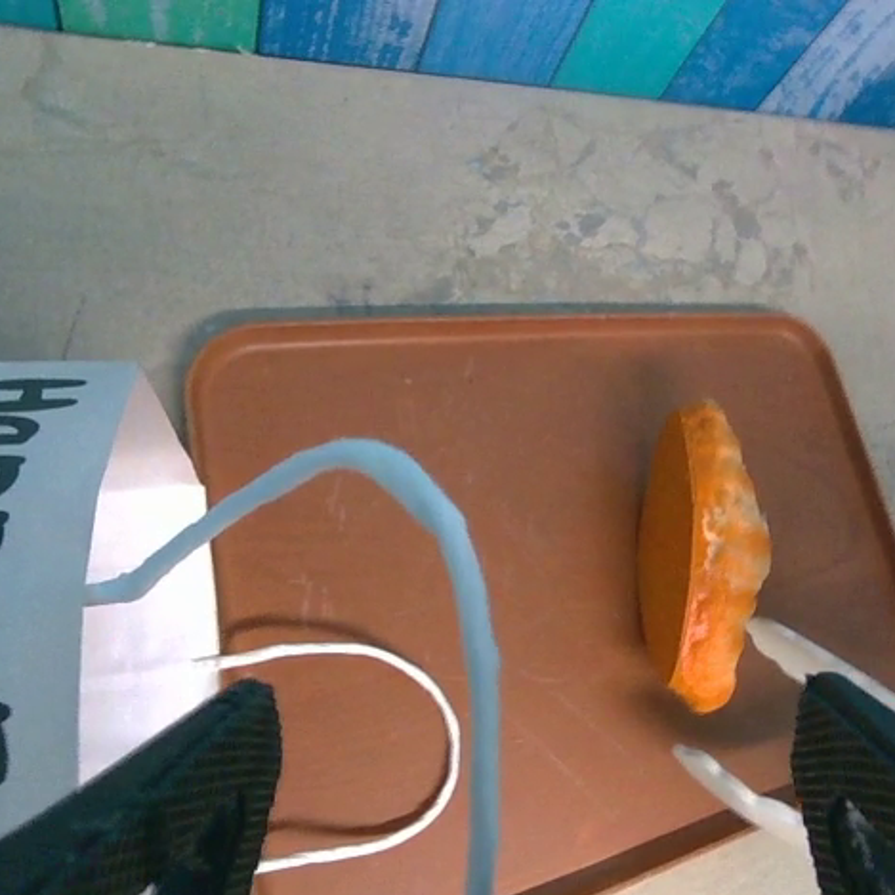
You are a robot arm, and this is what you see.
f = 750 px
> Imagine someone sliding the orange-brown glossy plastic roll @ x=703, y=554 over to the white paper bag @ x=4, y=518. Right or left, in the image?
Left
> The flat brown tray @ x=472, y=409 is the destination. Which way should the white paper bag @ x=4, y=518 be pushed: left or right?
Right
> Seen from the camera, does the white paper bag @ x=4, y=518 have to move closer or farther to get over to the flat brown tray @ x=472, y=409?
Farther
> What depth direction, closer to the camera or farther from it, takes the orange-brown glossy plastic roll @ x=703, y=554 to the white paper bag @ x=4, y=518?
Closer
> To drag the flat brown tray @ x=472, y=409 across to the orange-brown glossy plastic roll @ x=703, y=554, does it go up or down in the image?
Down
